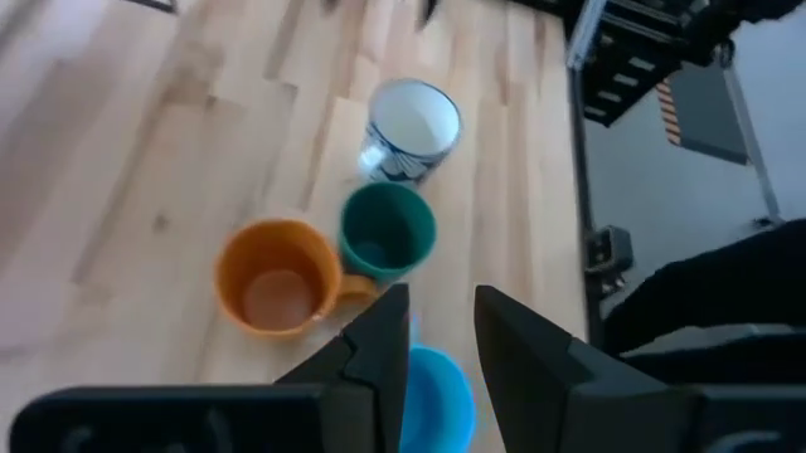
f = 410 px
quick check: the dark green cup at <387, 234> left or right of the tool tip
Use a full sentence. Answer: To center on the dark green cup at <387, 234>, the arm must translate left.
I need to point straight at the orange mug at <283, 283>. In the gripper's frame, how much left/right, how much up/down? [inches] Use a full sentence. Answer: To center the orange mug at <283, 283> on the tool axis, the gripper moves 5 inches to the left and 5 inches down.
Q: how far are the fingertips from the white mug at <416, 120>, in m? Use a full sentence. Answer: The separation between the fingertips and the white mug at <416, 120> measures 0.29 metres.
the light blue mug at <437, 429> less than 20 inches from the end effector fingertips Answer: yes
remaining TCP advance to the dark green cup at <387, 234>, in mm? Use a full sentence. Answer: For the fingertips to be even with the dark green cup at <387, 234>, the arm must advance 279 millimetres.
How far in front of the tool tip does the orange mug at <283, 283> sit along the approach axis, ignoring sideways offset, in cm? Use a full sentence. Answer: The approach depth from the fingertips to the orange mug at <283, 283> is about 24 centimetres.
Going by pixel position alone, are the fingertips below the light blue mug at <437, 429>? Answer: No.
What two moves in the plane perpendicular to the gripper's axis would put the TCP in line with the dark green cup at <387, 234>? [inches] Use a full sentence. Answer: To center the dark green cup at <387, 234> on the tool axis, the gripper moves 1 inch to the left and 3 inches down.
